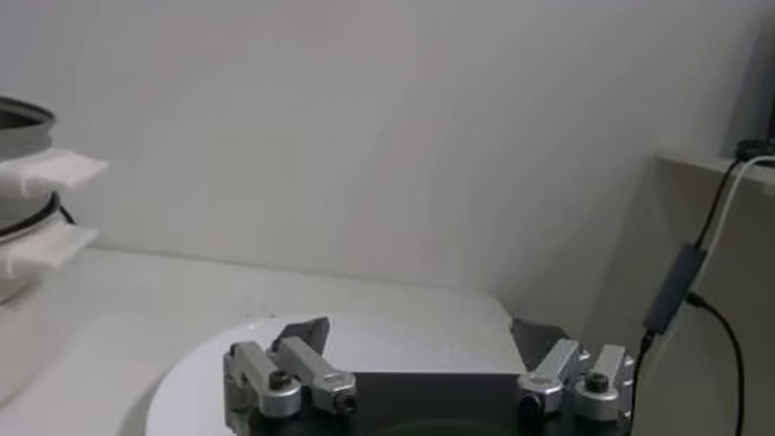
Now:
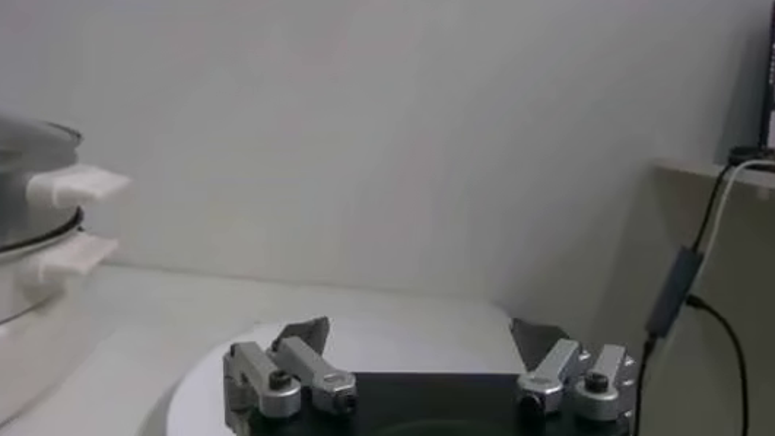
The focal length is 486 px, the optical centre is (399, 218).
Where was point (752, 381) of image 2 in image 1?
[748, 378]
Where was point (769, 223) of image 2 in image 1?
[774, 220]
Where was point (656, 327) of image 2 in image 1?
[654, 324]
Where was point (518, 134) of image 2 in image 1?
[520, 123]
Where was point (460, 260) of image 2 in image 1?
[456, 251]
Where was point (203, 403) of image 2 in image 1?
[185, 401]
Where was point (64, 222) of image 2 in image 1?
[39, 209]
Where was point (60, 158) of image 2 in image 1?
[30, 142]
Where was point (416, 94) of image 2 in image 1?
[415, 79]
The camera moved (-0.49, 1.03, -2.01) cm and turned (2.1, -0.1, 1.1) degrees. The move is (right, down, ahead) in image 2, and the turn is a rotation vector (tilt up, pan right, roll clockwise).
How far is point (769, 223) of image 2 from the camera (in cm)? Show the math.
Same point in image 1: (774, 220)
Lens distortion: small
Without the rotation = (774, 220) rotated by (-2.1, 0.1, -1.1) degrees = (776, 231)
Parallax in y = 231 − 223 = 8 px, too small to triangulate
Depth ≈ 76.8 cm
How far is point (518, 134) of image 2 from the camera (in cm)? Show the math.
Same point in image 1: (520, 123)
Lens distortion: small
Without the rotation = (520, 123) rotated by (-2.1, 0.1, -1.1) degrees = (518, 139)
Parallax in y = 139 − 134 = 5 px, too small to triangulate
Depth ≈ 71.2 cm
